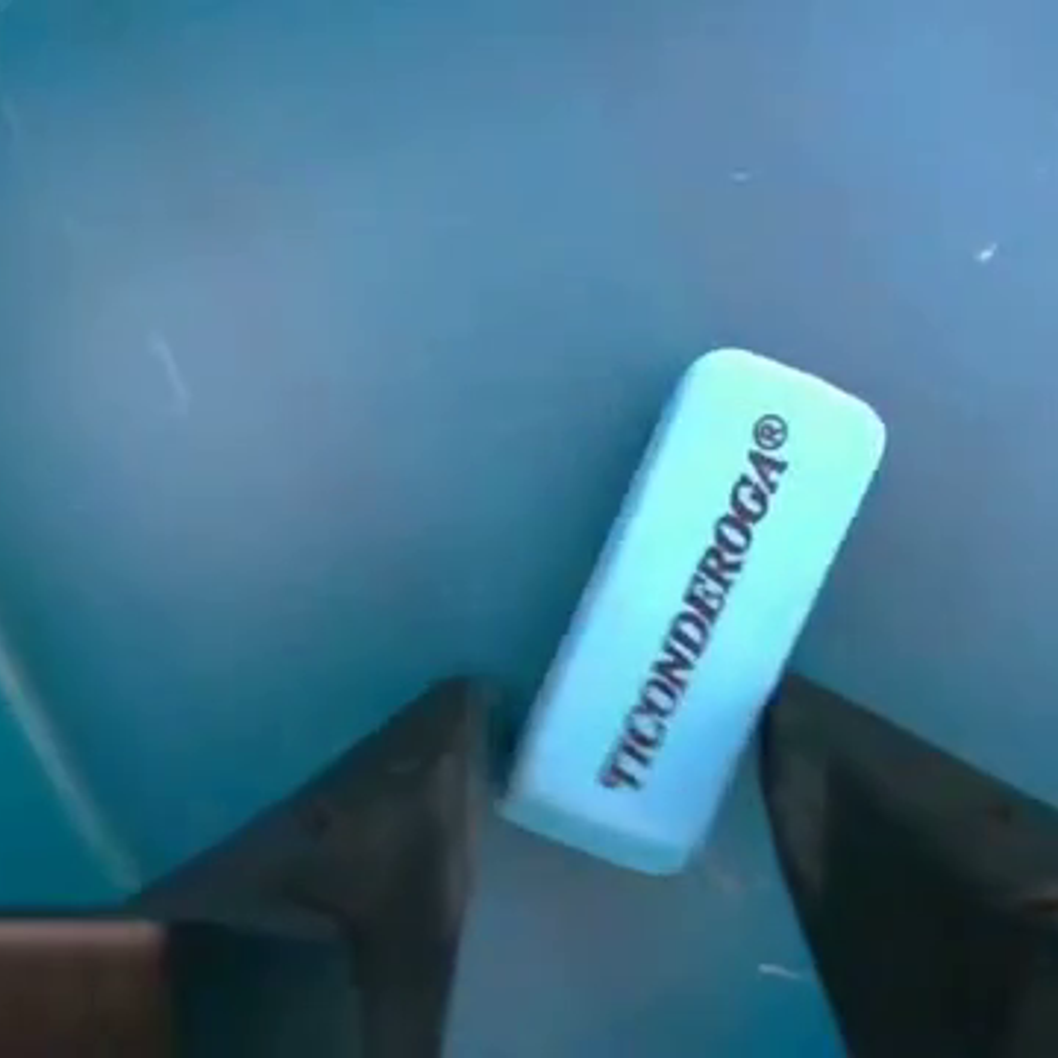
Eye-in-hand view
The light-blue eraser measures 2 centimeters across.
Seen from the camera, the light-blue eraser lies at a depth of 10 centimeters.
The longest measurement of the light-blue eraser is around 6 centimeters.
